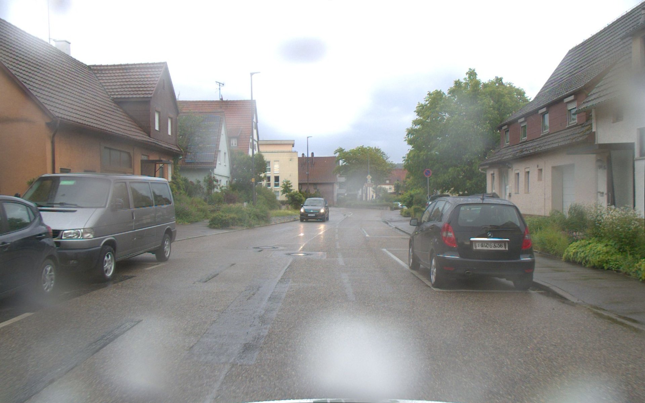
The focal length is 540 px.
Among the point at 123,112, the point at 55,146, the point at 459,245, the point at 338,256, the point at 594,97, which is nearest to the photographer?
the point at 459,245

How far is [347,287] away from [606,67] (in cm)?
1521

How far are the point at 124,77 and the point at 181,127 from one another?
6.19 m

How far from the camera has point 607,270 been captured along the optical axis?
1124 cm

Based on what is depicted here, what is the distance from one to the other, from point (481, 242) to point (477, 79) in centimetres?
2797

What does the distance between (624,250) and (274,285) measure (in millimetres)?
7325

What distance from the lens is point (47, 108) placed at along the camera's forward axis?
1844 centimetres

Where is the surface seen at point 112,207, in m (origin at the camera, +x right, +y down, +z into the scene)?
(-3.91, 0.16, 9.83)

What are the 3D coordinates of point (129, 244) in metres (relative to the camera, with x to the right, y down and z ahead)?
(-3.84, 0.86, 10.51)

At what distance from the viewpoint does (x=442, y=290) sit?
9.24 m

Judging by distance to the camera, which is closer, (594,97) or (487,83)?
(594,97)

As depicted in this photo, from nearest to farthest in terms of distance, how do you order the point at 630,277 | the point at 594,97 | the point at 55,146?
the point at 630,277, the point at 594,97, the point at 55,146

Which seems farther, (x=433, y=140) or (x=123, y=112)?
(x=433, y=140)

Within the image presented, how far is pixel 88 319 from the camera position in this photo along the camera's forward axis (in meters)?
6.78

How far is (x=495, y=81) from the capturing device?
37661 millimetres

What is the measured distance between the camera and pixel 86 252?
29.8ft

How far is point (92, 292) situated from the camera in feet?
28.6

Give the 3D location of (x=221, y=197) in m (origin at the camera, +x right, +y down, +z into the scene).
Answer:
(-8.57, -0.04, 43.69)

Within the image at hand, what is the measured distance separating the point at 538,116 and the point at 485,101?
9604mm

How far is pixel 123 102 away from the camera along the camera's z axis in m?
29.1

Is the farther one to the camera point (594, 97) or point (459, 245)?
point (594, 97)

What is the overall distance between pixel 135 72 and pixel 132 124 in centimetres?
440

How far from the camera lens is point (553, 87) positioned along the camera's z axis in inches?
1165
